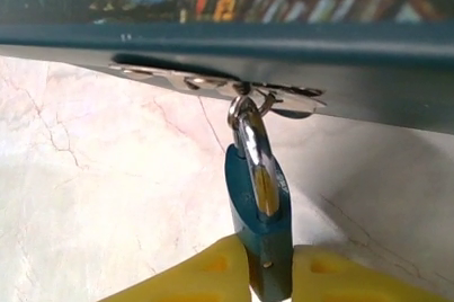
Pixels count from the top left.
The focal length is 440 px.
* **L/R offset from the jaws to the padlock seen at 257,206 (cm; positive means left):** 0.3
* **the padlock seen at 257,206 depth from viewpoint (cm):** 8.0
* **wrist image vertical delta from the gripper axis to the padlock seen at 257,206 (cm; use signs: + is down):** -2.0
